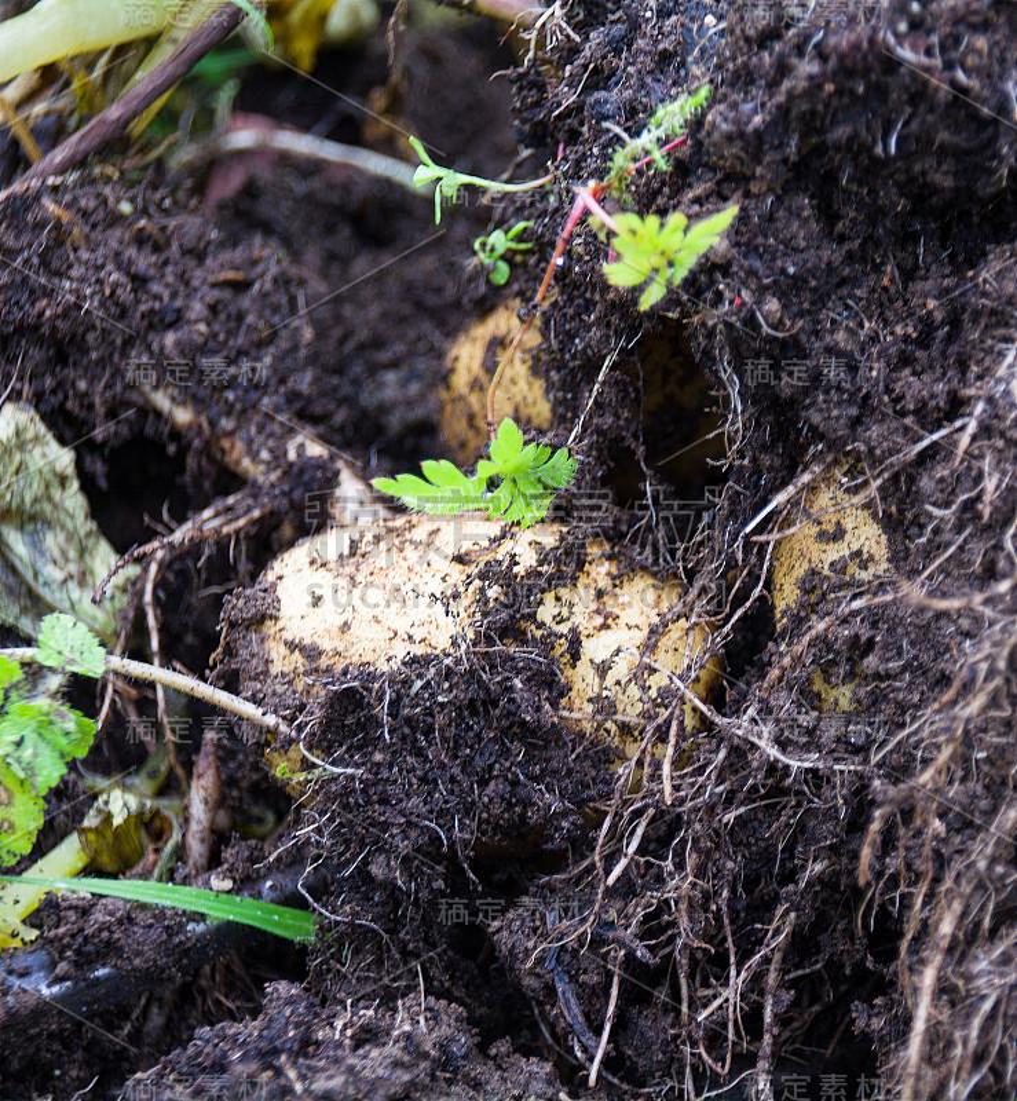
How wide must the gripper open to fit around the red plant stem at (559, 252), in meters?
~0.002 m

What's your best estimate of how long the green sprout with red stem at (637, 263) is, in meters?
~0.099 m

Before I go further, how long is the small green sprout at (475, 494), in meters?
~0.040 m

longest dimension the buried potato at (485, 611)
(Unit: meters)
~0.094 m

Not the pixel distance, the real one: how far is the green sprout with red stem at (637, 263) from the small green sprout at (475, 494), in meters?
~0.056 m

Tell me the distance between the camera and the red plant stem at (559, 252). (Unit: meters)
~0.260 m

